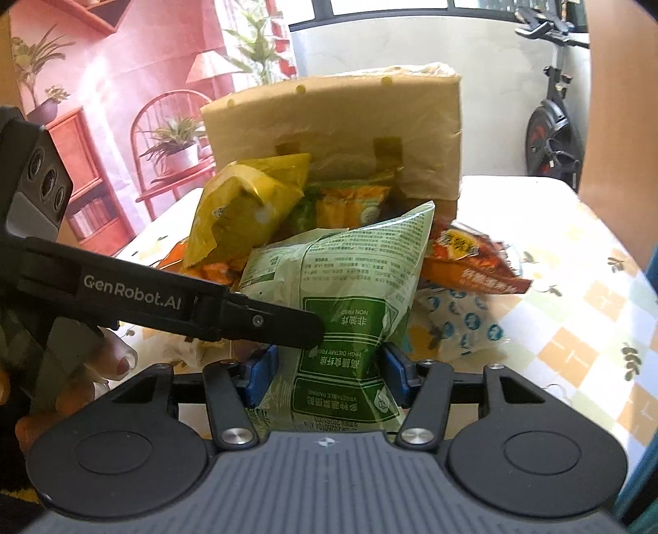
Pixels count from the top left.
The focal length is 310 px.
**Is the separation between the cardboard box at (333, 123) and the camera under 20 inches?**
Yes

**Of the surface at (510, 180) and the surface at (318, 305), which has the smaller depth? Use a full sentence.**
Out of the surface at (510, 180) and the surface at (318, 305), closest to the camera is the surface at (318, 305).

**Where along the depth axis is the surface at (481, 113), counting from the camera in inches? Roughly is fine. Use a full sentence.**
From the viewpoint of this photo, the surface at (481, 113) is 56 inches away.

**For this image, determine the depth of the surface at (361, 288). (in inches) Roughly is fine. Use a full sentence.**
The camera is separated from the surface at (361, 288) by 5 inches.

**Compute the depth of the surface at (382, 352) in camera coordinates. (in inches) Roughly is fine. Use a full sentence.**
From where the picture was taken, the surface at (382, 352) is about 5 inches away.

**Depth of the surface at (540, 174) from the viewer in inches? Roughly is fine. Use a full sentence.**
The surface at (540, 174) appears at a camera distance of 48 inches.

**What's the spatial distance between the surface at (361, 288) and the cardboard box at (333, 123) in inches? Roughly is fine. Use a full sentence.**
The surface at (361, 288) and the cardboard box at (333, 123) are 9 inches apart.

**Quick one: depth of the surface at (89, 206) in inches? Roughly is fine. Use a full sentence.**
From the lens, the surface at (89, 206) is about 34 inches away.

